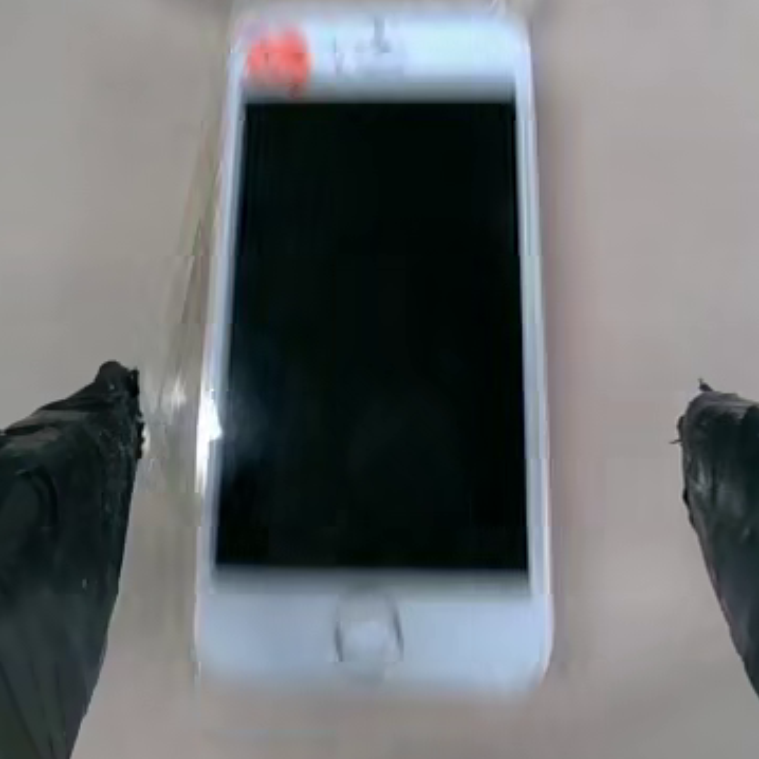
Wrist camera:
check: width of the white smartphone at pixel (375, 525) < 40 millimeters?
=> no
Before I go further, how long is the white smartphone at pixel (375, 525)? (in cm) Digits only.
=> 12.0
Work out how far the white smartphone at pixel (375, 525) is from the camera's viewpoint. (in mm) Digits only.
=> 134
